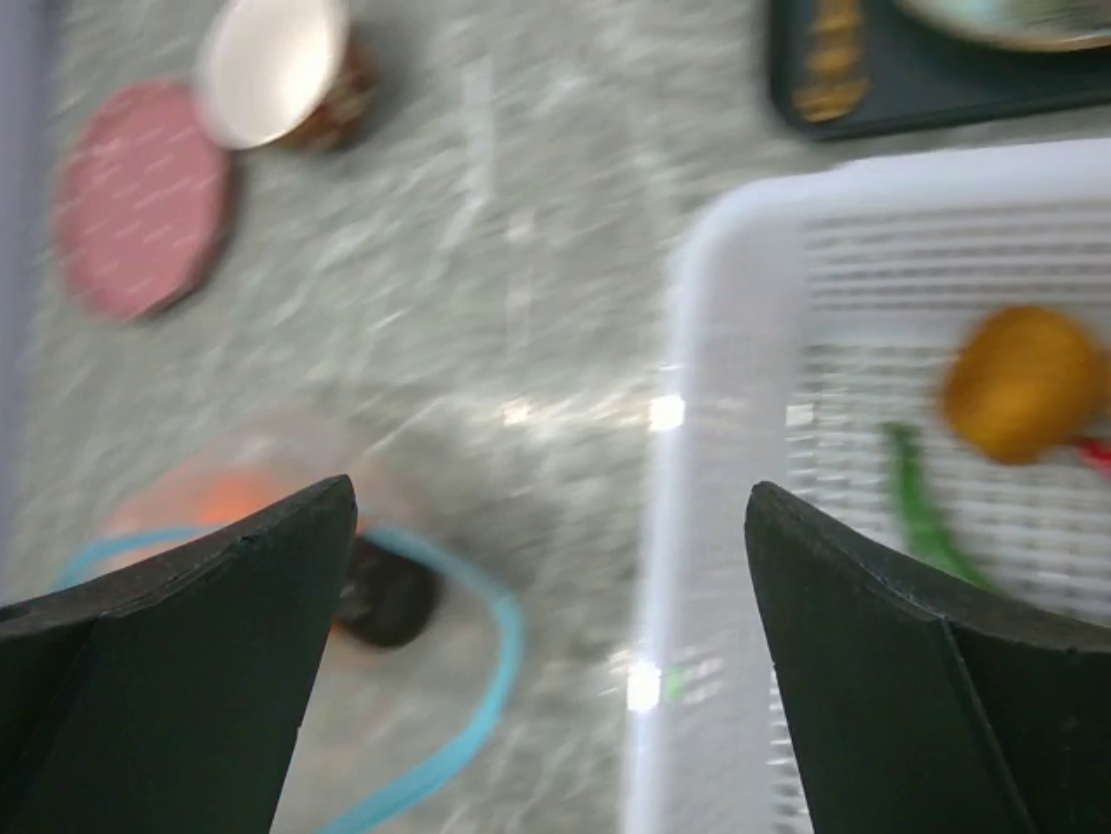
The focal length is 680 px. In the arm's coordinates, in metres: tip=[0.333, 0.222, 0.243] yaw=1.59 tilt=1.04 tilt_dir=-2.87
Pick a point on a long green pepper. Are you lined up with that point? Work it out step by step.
Long green pepper: pixel (931, 546)
Going straight down, the gripper lands at: (693, 495)
Error right in the image: about 0.088 m
Error up in the image: about -0.023 m
Image right, in the arm's axes = (cos(yaw), sin(yaw)) = (cos(1.59), sin(1.59)) = (-0.019, 1.000)
Image up, in the arm's axes = (-sin(yaw), cos(yaw)) = (-1.000, -0.019)
Move = error right * image right + error up * image up = 0.088 * (-0.019, 1.000) + (-0.023) * (-1.000, -0.019) = (0.021, 0.088) m
Target = tip + move = (0.333, 0.222) + (0.021, 0.088) = (0.354, 0.310) m
Length of the move = sqrt(0.021^2 + 0.088^2) = 0.090 m
Lined up (within 0.02 m)? 0.090 >= 0.02, so no
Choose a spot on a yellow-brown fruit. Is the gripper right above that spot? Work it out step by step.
Yellow-brown fruit: pixel (1028, 381)
Going straight down, the gripper lands at: (693, 495)
Error right in the image: about 0.125 m
Error up in the image: about 0.045 m
Image right, in the arm's axes = (cos(yaw), sin(yaw)) = (cos(1.59), sin(1.59)) = (-0.019, 1.000)
Image up, in the arm's axes = (-sin(yaw), cos(yaw)) = (-1.000, -0.019)
Move = error right * image right + error up * image up = 0.125 * (-0.019, 1.000) + 0.045 * (-1.000, -0.019) = (-0.047, 0.124) m
Target = tip + move = (0.333, 0.222) + (-0.047, 0.124) = (0.286, 0.346) m
Length of the move = sqrt((-0.047)^2 + 0.124^2) = 0.133 m
Lined up (within 0.02 m)? 0.133 >= 0.02, so no
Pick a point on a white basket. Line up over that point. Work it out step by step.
White basket: pixel (830, 287)
Going straight down, the gripper lands at: (693, 495)
Error right in the image: about 0.052 m
Error up in the image: about 0.094 m
Image right, in the arm's axes = (cos(yaw), sin(yaw)) = (cos(1.59), sin(1.59)) = (-0.019, 1.000)
Image up, in the arm's axes = (-sin(yaw), cos(yaw)) = (-1.000, -0.019)
Move = error right * image right + error up * image up = 0.052 * (-0.019, 1.000) + 0.094 * (-1.000, -0.019) = (-0.095, 0.050) m
Target = tip + move = (0.333, 0.222) + (-0.095, 0.050) = (0.238, 0.272) m
Length of the move = sqrt((-0.095)^2 + 0.050^2) = 0.107 m
Lined up to begin with (within 0.02 m)? 0.107 >= 0.02, so no
